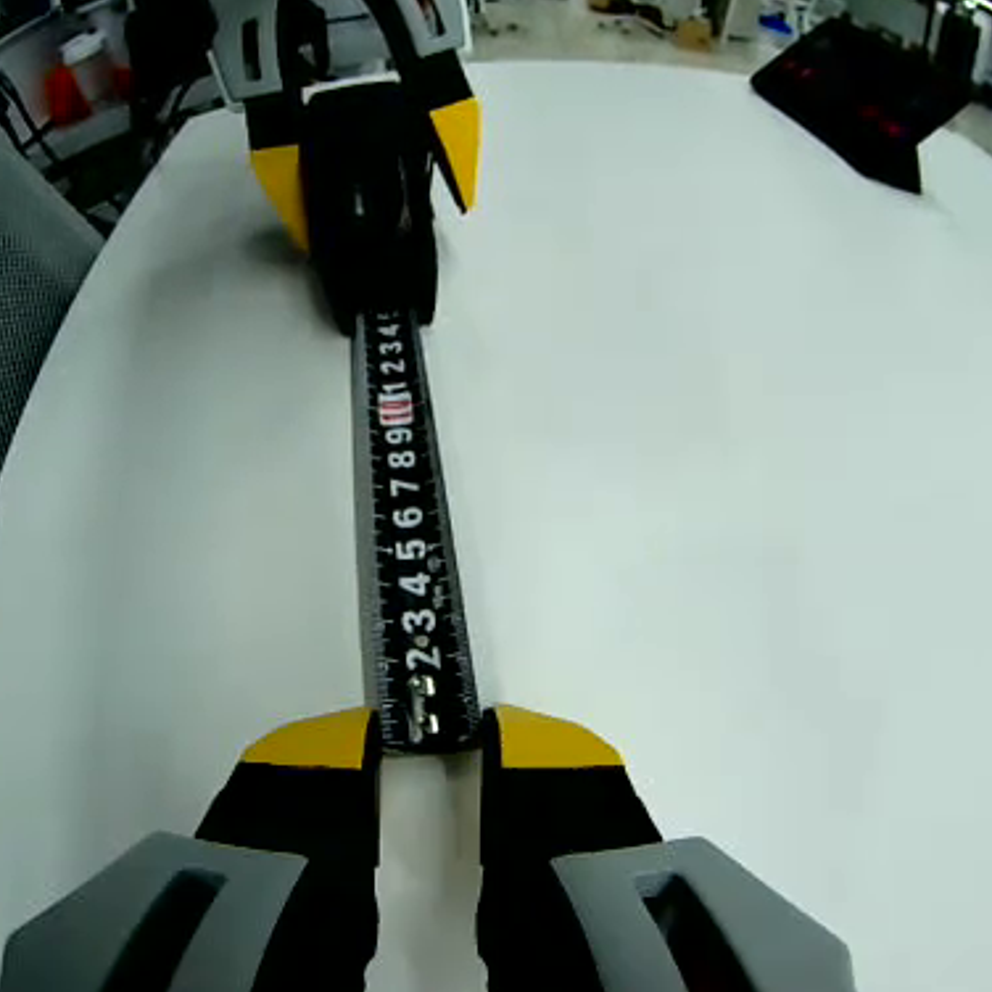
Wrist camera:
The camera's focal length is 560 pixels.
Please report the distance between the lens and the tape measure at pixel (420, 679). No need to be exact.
5 in

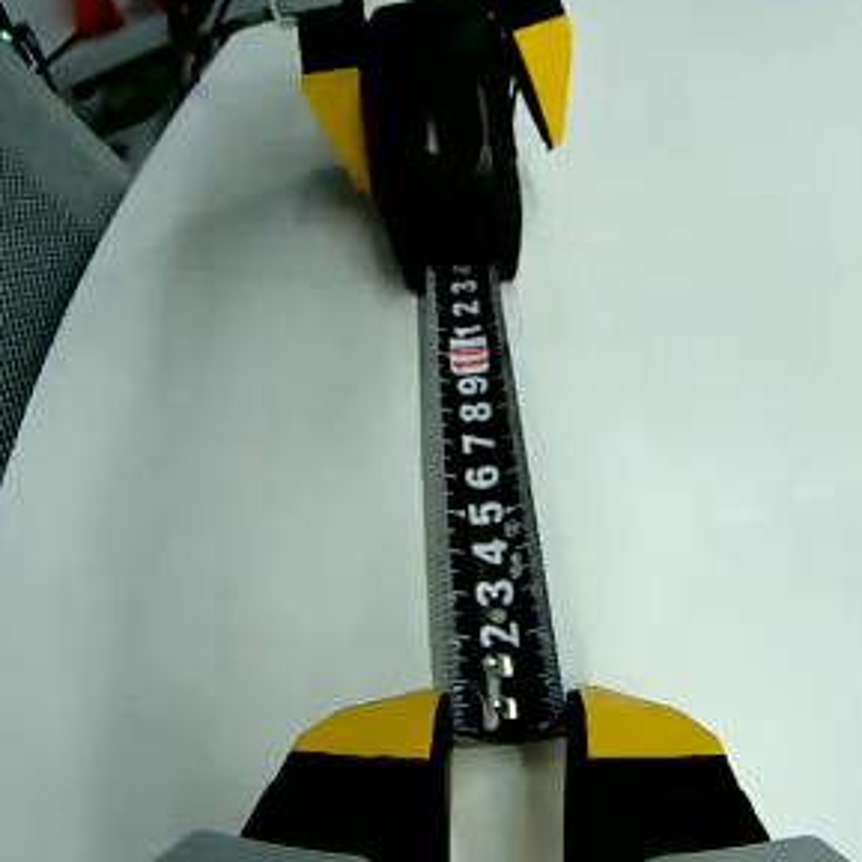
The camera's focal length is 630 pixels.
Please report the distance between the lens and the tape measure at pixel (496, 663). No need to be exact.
5 in

